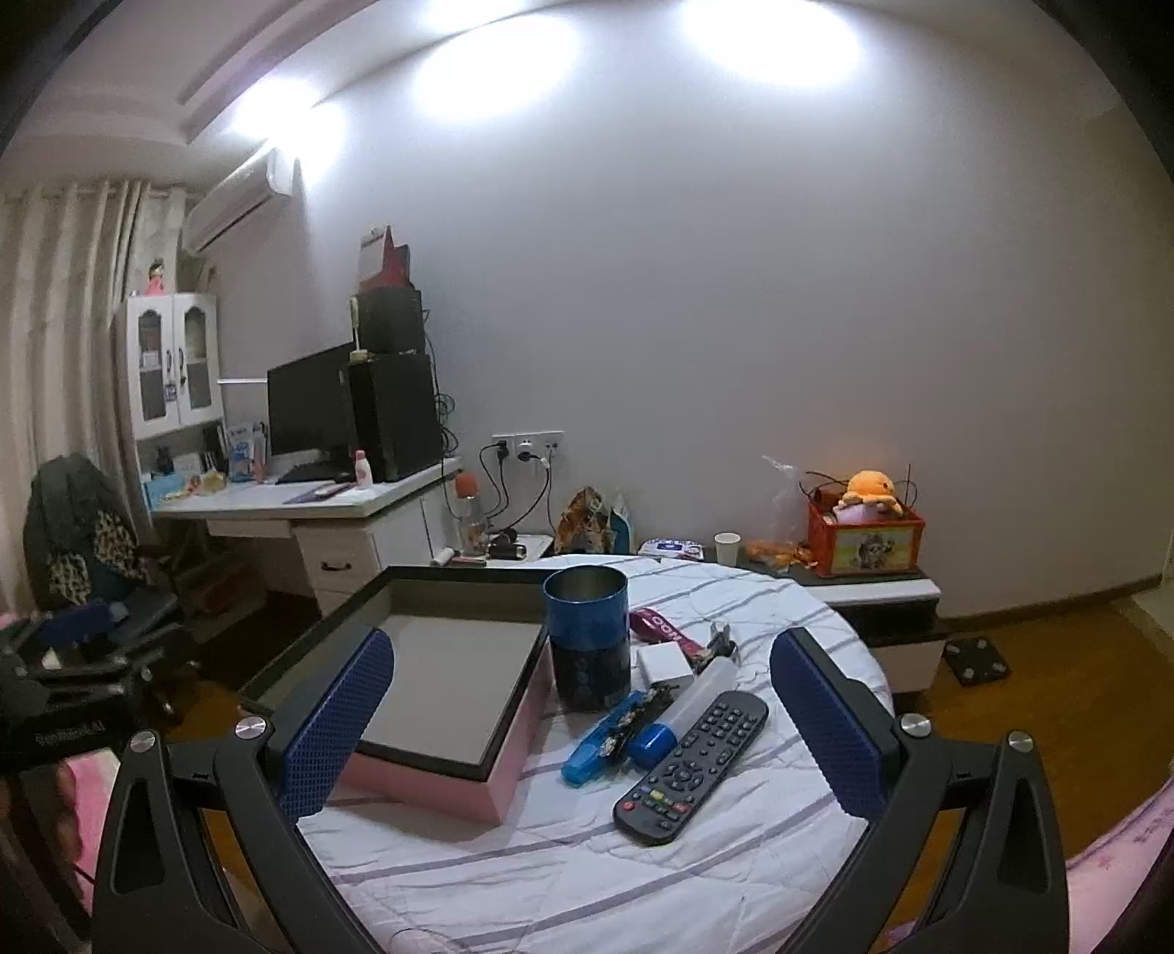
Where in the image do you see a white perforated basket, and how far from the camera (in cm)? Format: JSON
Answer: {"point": null, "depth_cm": null}
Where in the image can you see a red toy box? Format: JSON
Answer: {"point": [867, 539]}
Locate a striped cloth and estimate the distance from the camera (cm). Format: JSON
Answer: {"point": [587, 872], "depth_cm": 19.3}
